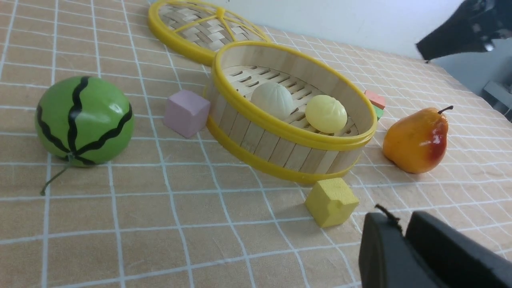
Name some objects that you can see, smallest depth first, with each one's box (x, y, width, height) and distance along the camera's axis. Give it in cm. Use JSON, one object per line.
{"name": "green watermelon toy", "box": [35, 76, 99, 119], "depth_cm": 27.6}
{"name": "yellow cube", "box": [305, 178, 54, 50], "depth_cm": 35.5}
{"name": "purple cube", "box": [163, 90, 47, 48], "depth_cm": 38.2}
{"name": "round bamboo steamer basket", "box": [204, 41, 173, 143], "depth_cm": 38.3}
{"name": "white egg", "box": [251, 82, 43, 38], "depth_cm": 42.1}
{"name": "orange pear", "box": [382, 106, 72, 68], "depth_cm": 47.6}
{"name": "woven bamboo steamer lid", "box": [148, 0, 123, 66], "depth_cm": 57.1}
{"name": "red block", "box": [364, 90, 21, 20], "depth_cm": 58.9}

